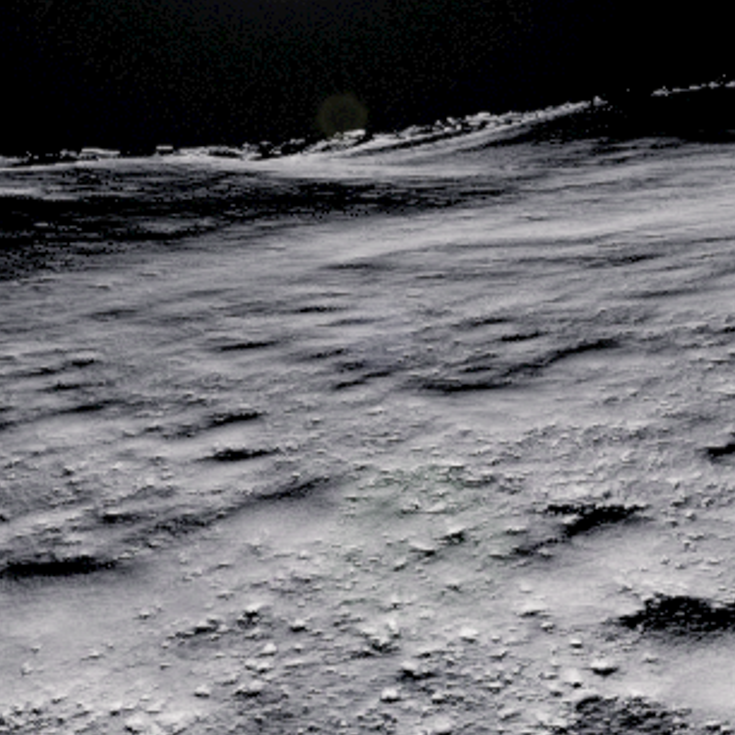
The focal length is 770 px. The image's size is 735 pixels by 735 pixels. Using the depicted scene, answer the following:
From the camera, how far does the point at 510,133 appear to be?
135 ft

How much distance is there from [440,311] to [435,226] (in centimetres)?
822

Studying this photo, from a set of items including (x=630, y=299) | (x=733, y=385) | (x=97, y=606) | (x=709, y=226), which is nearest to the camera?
(x=97, y=606)

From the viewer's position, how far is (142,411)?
8704 millimetres

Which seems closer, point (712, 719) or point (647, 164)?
point (712, 719)

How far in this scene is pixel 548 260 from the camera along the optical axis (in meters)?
14.1

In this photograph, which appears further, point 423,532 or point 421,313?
point 421,313

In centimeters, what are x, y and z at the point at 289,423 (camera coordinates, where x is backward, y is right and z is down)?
(-771, -76, 48)

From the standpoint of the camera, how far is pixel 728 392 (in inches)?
266

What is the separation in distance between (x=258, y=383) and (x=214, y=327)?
327 cm

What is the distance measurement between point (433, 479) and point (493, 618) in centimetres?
179

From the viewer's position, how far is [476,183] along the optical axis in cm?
2609

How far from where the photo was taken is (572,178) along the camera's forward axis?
25670 mm

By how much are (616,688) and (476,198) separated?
69.4 ft

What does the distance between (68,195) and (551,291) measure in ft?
68.0

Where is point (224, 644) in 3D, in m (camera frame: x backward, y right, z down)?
(-4.33, -0.74, 1.37)

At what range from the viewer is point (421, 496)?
570cm

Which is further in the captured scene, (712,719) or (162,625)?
(162,625)

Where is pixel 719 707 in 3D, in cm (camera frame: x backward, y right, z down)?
(-343, 140, 131)

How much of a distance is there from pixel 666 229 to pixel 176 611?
13497mm

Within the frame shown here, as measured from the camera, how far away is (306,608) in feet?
14.9

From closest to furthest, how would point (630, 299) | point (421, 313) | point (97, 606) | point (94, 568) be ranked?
point (97, 606) < point (94, 568) < point (630, 299) < point (421, 313)

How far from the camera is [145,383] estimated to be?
9820 mm
